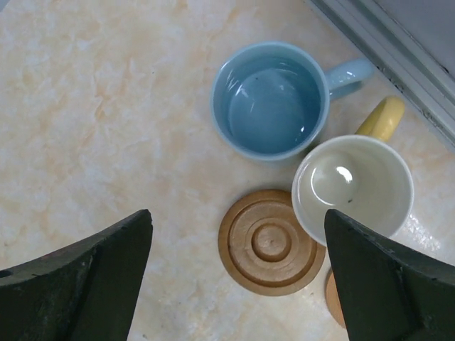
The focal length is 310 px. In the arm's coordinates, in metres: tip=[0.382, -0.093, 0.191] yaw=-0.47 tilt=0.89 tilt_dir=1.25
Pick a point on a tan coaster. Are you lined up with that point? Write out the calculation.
Tan coaster: at (271, 256)
Where the gripper would land if lowered vertically: (270, 194)
Gap right in the picture: about 0.000 m
Gap up in the picture: about -0.065 m
Picture right, in the arm's axes = (cos(yaw), sin(yaw)) = (cos(-0.47), sin(-0.47)) = (0.892, -0.453)
Picture up, in the arm's axes = (-sin(yaw), cos(yaw)) = (0.453, 0.892)
Move = gap right * picture right + gap up * picture up = 0.000 * (0.892, -0.453) + (-0.065) * (0.453, 0.892) = (-0.029, -0.058) m
New position = tip + move = (0.382, -0.093) + (-0.029, -0.058) = (0.353, -0.151) m
Distance to move = sqrt((-0.029)^2 + (-0.058)^2) = 0.065 m
Lined up (within 0.02 m)? 0.065 >= 0.02, so no
